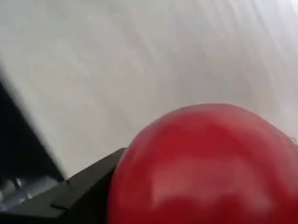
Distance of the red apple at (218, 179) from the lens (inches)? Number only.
2.5
